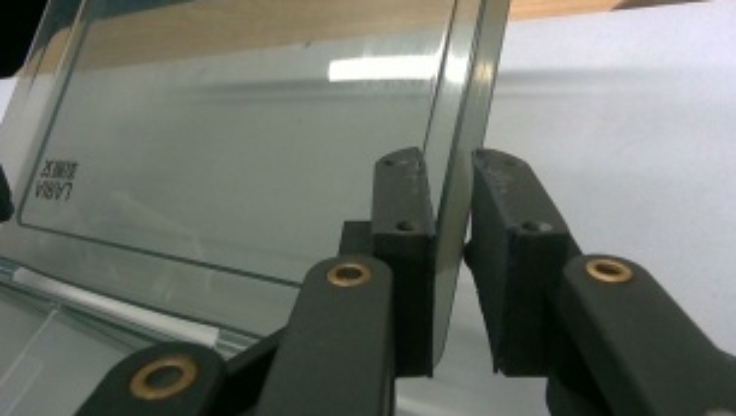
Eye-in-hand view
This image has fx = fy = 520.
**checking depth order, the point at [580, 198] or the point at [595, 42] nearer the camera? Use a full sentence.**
Of the point at [580, 198] and the point at [595, 42], the camera is closer to the point at [580, 198].

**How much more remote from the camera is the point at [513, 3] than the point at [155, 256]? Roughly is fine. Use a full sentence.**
From the viewpoint, the point at [513, 3] is farther than the point at [155, 256] by approximately 6 cm.

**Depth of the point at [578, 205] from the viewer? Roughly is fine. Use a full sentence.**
The camera is separated from the point at [578, 205] by 14 cm.

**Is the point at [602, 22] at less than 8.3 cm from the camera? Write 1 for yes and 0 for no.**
0

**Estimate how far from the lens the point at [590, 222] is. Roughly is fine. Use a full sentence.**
Relative to the camera, the point at [590, 222] sits at a depth of 13 cm.

